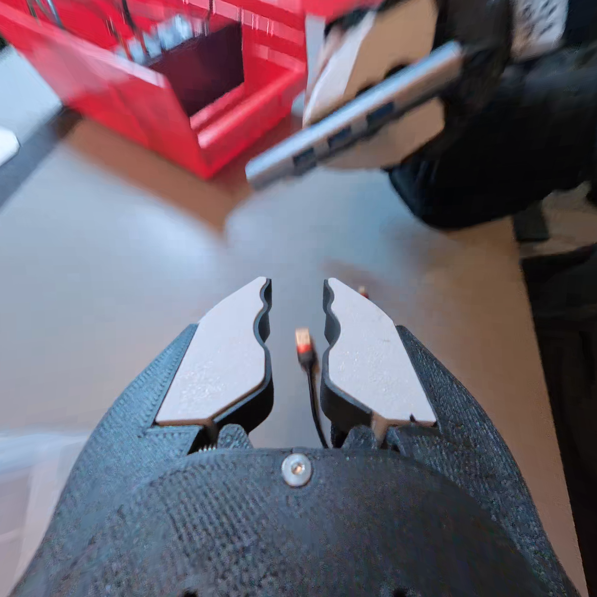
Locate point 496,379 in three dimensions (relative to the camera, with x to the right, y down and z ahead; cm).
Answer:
(17.4, 7.2, 22.1)

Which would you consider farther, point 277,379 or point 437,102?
point 277,379

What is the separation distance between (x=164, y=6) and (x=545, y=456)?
2.266 feet

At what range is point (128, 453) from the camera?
5.6 centimetres

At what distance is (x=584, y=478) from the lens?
0.193m

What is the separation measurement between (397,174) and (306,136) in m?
0.228

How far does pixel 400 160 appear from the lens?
0.159 m

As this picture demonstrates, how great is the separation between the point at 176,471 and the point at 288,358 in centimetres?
17.1

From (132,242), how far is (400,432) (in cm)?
29.3

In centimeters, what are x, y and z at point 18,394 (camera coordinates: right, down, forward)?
(-21.7, 7.5, 19.4)

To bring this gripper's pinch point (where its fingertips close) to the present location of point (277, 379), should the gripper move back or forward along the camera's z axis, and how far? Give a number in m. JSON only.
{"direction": "forward", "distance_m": 0.067}

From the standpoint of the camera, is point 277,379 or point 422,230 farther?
point 422,230

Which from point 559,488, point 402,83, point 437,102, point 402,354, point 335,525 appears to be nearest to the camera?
point 335,525

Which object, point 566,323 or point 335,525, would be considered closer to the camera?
point 335,525

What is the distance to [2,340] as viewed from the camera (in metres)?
0.211

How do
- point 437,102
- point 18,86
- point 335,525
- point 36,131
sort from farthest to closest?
point 18,86
point 36,131
point 437,102
point 335,525

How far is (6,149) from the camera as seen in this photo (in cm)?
29.9

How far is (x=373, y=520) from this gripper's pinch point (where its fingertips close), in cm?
11.2

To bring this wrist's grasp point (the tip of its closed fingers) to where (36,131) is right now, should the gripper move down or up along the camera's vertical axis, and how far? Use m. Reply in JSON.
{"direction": "up", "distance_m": 0.205}

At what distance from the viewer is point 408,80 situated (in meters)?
0.110

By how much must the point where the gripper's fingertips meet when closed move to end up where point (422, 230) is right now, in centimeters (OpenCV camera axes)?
(14.3, -6.9, 14.4)

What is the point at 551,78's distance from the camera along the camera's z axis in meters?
0.233

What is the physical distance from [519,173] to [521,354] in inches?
7.87

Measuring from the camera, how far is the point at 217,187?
29.9 cm

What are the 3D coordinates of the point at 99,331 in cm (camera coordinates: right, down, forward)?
(-17.4, 2.9, 21.8)

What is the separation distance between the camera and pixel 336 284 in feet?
0.388

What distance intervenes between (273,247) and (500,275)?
0.245m
